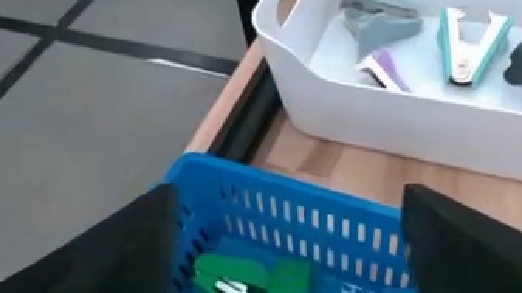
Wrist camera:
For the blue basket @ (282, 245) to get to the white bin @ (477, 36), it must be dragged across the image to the right.
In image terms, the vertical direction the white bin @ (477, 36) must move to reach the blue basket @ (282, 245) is down.
